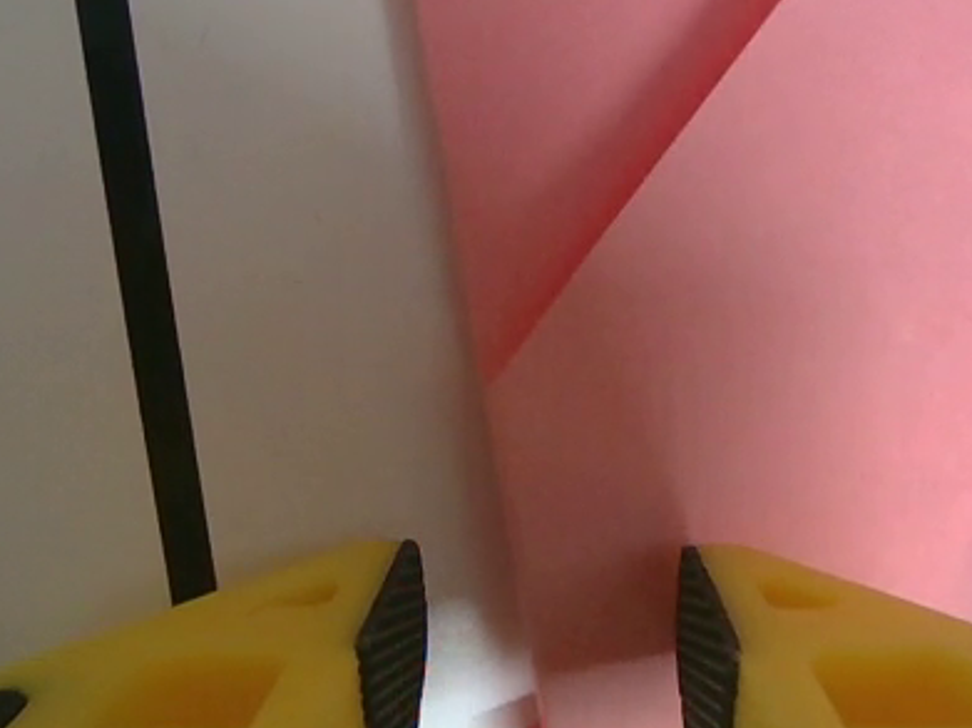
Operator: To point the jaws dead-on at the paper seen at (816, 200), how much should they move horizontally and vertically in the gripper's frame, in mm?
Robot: 27 to the right / 30 up
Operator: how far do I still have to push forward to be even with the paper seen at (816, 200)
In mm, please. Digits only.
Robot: 23
